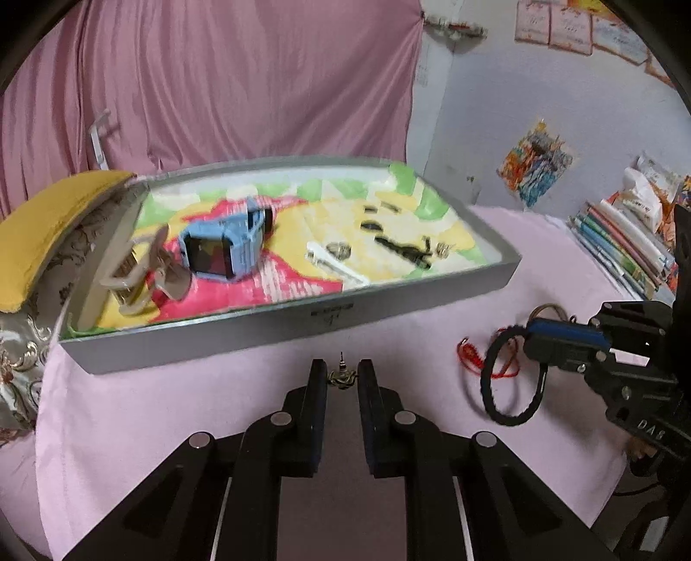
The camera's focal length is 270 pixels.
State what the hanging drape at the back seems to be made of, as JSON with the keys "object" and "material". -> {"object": "hanging drape", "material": "fabric"}
how far away is the spot at column 337, row 263 from the camera in this shot
I need it in mm. -> approx. 193 mm
Checking: how far is the point at column 390, row 95 from my camera right now, in mm? -> approx. 1013 mm
need distance the spot at column 337, row 263 to the small metal earring at column 342, row 376
I need it in mm. -> approx. 89 mm
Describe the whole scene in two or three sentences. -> A grey-rimmed tray with a colourful patterned base holds a blue watch and several small accessories on a pale pink surface. Black gripper fingers reach in from the bottom around a tiny shiny item, while another black robotic gripper on the right holds a dark ring-shaped band near a red cord. Behind them are a pink drape, a yellow cushion, a stack of books and papers stuck to a pale wall.
Distance of the point at column 244, row 108 from the lens, in mm? -> approx. 883 mm
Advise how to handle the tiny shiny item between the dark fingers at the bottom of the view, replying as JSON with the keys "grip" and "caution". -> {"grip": "close the fingertips on it slowly and lightly", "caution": "it is tiny and could bend or slip out, so avoid squeezing hard"}
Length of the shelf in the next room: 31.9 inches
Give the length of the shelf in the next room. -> 31.9 inches
